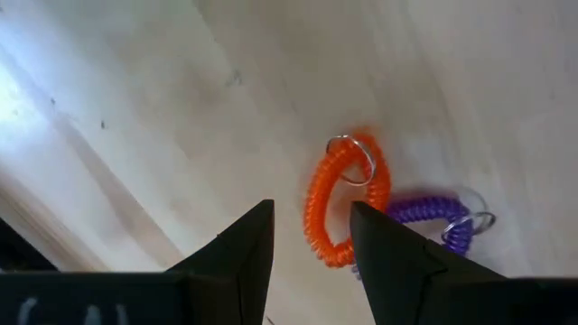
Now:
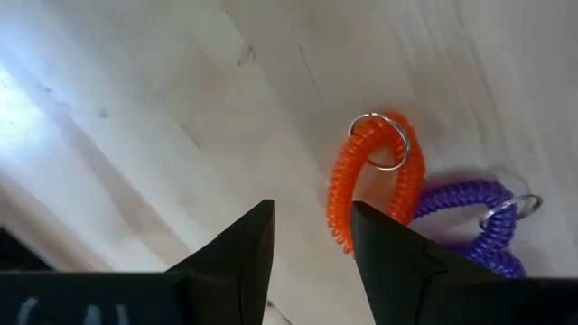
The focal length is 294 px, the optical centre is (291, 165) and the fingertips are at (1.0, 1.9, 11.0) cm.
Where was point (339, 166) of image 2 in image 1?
[315, 180]
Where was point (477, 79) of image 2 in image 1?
[437, 106]
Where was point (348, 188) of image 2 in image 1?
[323, 201]
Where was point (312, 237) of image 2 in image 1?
[290, 245]
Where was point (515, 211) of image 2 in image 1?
[471, 226]
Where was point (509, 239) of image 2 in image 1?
[466, 251]
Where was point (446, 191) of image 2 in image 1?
[411, 206]
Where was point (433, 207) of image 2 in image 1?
[398, 220]
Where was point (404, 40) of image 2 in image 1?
[369, 65]
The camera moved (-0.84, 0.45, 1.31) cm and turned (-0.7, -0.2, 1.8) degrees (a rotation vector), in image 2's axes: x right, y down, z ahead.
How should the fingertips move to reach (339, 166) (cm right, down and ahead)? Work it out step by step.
Match in image 1: (315, 180)
Lens distortion: small
Without the rotation = (315, 180) rotated by (0.7, 0.2, -1.8) degrees = (316, 176)
Shift in x = 316 − 339 = -23 px
Pixels from centre = 316 − 291 = 25 px
Depth = (focal length × move right − pixels from centre × move ahead) ÷ shift = (294 × (-0.84) − 25 × 1.31) ÷ (-23) = (-246.96 − 32.75) ÷ (-23) = -279.71 ÷ (-23) = 12.2 cm
Right of the camera = (x − centre x) × depth ÷ focal length = (339 − 291) × 12.2 ÷ 294 = 2.0 cm
Down from the camera = (y − centre y) × depth ÷ focal length = (166 − 165) × 12.2 ÷ 294 = 0.0 cm
Offset = (right, down, depth) − fingertips = (2.0, 0.0, 12.2) − (1.0, 1.9, 11.0) = (1.0, -1.9, 1.2) cm
Between the fingers? no
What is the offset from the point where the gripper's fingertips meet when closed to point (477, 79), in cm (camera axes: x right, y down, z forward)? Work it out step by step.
Match in image 1: (437, 106)
Lens distortion: small
Without the rotation = (437, 106) rotated by (0.7, 0.2, -1.8) degrees = (437, 98)
Shift in x = 437 − 477 = -40 px
Pixels from centre = 437 − 291 = 146 px
Depth = (focal length × move right − pixels from centre × move ahead) ÷ shift = (294 × (-0.84) − 146 × 1.31) ÷ (-40) = (-246.96 − 191.26) ÷ (-40) = -438.22 ÷ (-40) = 11.0 cm
Right of the camera = (x − centre x) × depth ÷ focal length = (477 − 291) × 11.0 ÷ 294 = 7.0 cm
Down from the camera = (y − centre y) × depth ÷ focal length = (79 − 165) × 11.0 ÷ 294 = -3.2 cm
Offset = (right, down, depth) − fingertips = (7.0, -3.2, 11.0) − (1.0, 1.9, 11.0) = (6.0, -5.1, 0.0) cm
Between the fingers? no
